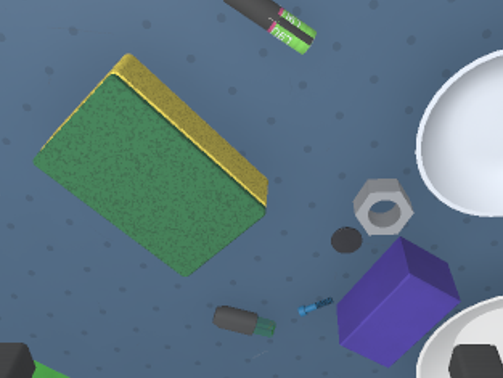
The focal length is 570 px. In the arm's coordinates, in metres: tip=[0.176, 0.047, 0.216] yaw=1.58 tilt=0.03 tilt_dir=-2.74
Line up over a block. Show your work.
Block: pixel (396, 303)
Going straight down, the gripper lands at: (275, 41)
Gap right in the picture ≈ 0.079 m
Gap up in the picture ≈ -0.154 m
Picture right, in the arm's axes = (cos(yaw), sin(yaw)) = (cos(1.58), sin(1.58)) = (-0.009, 1.000)
Picture up, in the arm's axes = (-sin(yaw), cos(yaw)) = (-1.000, -0.009)
Move = gap right * picture right + gap up * picture up = 0.079 * (-0.009, 1.000) + (-0.154) * (-1.000, -0.009) = (0.153, 0.080) m
New position = tip + move = (0.176, 0.047) + (0.153, 0.080) = (0.329, 0.127) m
Distance to move = sqrt(0.153^2 + 0.080^2) = 0.173 m
Lined up to begin with (within 0.02 m)? 0.173 >= 0.02, so no
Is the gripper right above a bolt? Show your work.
Bolt: pixel (314, 306)
Going straight down, the gripper lands at: (275, 41)
Gap right in the picture ≈ 0.027 m
Gap up in the picture ≈ -0.191 m
Picture right, in the arm's axes = (cos(yaw), sin(yaw)) = (cos(1.58), sin(1.58)) = (-0.009, 1.000)
Picture up, in the arm's axes = (-sin(yaw), cos(yaw)) = (-1.000, -0.009)
Move = gap right * picture right + gap up * picture up = 0.027 * (-0.009, 1.000) + (-0.191) * (-1.000, -0.009) = (0.191, 0.029) m
New position = tip + move = (0.176, 0.047) + (0.191, 0.029) = (0.367, 0.076) m
Distance to move = sqrt(0.191^2 + 0.029^2) = 0.193 m
Lined up (within 0.02 m)? 0.193 >= 0.02, so no
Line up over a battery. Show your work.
Battery: pixel (269, 15)
Going straight down, the gripper lands at: (275, 41)
Gap right in the picture ≈ -0.002 m
Gap up in the picture ≈ 0.017 m
Picture right, in the arm's axes = (cos(yaw), sin(yaw)) = (cos(1.58), sin(1.58)) = (-0.009, 1.000)
Picture up, in the arm's axes = (-sin(yaw), cos(yaw)) = (-1.000, -0.009)
Move = gap right * picture right + gap up * picture up = -0.002 * (-0.009, 1.000) + 0.017 * (-1.000, -0.009) = (-0.017, -0.002) m
New position = tip + move = (0.176, 0.047) + (-0.017, -0.002) = (0.159, 0.045) m
Distance to move = sqrt((-0.017)^2 + (-0.002)^2) = 0.017 m
Lined up to begin with (within 0.02 m)? 0.017 < 0.02, so yes
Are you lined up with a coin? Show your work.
Coin: pixel (346, 240)
Going straight down, the gripper lands at: (275, 41)
Gap right in the picture ≈ 0.048 m
Gap up in the picture ≈ -0.133 m
Picture right, in the arm's axes = (cos(yaw), sin(yaw)) = (cos(1.58), sin(1.58)) = (-0.009, 1.000)
Picture up, in the arm's axes = (-sin(yaw), cos(yaw)) = (-1.000, -0.009)
Move = gap right * picture right + gap up * picture up = 0.048 * (-0.009, 1.000) + (-0.133) * (-1.000, -0.009) = (0.133, 0.049) m
New position = tip + move = (0.176, 0.047) + (0.133, 0.049) = (0.309, 0.096) m
Distance to move = sqrt(0.133^2 + 0.049^2) = 0.142 m
Lined up (within 0.02 m)? 0.142 >= 0.02, so no
